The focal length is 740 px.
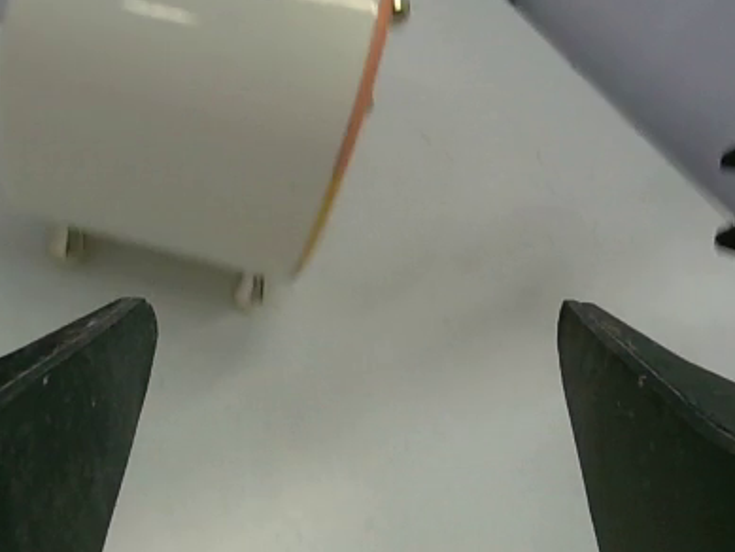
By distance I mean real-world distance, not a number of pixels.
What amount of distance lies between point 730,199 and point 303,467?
616mm

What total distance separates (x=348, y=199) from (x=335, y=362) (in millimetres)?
154

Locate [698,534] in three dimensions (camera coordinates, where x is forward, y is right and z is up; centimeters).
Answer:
(8.5, 3.8, -2.9)

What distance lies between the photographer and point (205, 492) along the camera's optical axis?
1.440 feet

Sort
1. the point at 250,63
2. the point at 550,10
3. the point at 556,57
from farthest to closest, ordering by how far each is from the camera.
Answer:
the point at 550,10 > the point at 556,57 > the point at 250,63

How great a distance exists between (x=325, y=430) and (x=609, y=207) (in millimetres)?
392

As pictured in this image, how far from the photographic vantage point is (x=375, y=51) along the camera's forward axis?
0.345 m

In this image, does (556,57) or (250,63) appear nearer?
(250,63)

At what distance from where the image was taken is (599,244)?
68.5 cm

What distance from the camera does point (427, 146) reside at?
68.4cm

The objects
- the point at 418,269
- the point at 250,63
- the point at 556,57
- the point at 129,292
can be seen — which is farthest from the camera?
the point at 556,57

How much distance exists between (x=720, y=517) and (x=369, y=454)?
0.419m

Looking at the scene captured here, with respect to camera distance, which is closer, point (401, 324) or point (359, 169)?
point (401, 324)

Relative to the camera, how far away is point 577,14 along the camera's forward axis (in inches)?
35.55

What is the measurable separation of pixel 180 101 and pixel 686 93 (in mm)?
686

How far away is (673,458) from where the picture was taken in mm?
92

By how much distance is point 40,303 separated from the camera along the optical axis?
470 mm

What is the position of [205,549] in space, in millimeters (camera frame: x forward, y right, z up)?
(421, -90, -151)

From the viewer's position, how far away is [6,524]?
0.096 m

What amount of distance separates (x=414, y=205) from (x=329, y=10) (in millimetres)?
310

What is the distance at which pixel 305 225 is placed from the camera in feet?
1.246

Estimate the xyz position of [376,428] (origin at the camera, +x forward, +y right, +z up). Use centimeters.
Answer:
(50.0, 0.7, -10.1)
